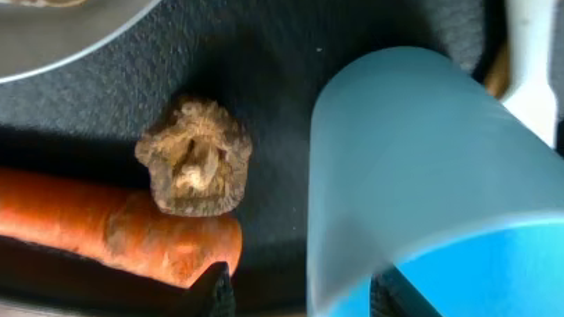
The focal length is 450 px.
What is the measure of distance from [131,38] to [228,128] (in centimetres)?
4.1

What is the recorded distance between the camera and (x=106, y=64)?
0.15m

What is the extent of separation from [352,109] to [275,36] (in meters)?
0.04

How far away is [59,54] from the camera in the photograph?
0.12 m

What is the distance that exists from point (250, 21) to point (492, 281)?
10.6 centimetres

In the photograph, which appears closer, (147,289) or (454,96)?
(454,96)

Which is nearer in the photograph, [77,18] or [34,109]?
[77,18]

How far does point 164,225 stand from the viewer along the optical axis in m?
0.16

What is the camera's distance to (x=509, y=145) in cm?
9.9

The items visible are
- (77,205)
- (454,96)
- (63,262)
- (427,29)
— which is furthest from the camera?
(63,262)

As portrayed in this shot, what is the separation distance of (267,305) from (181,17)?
14.5 centimetres

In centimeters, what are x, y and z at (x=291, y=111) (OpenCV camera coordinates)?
(0.3, -1.7, 16.2)

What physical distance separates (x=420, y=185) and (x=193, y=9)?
3.38 inches

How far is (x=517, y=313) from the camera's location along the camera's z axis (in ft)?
0.40

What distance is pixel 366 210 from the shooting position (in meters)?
0.10

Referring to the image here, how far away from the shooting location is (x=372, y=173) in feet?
0.34

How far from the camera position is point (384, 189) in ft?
0.32

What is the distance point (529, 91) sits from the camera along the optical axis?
0.15 meters

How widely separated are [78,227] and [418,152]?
12.0 centimetres

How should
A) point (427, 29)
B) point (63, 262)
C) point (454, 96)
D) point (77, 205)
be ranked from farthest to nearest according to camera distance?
point (63, 262)
point (77, 205)
point (427, 29)
point (454, 96)

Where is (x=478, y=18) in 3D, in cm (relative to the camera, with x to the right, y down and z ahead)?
(6.4, -4.5, 14.0)

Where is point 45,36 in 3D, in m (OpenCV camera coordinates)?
(-0.064, -0.033, 0.123)

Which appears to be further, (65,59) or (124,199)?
(124,199)
